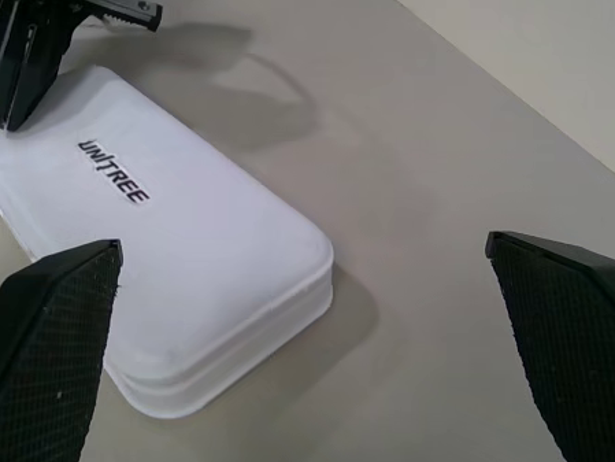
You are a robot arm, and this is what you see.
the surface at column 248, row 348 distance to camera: 7 inches
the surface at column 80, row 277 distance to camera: 3 inches
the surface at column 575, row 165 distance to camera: 11 inches
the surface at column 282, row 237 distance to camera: 8 inches
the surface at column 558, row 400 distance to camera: 3 inches
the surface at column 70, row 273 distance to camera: 3 inches
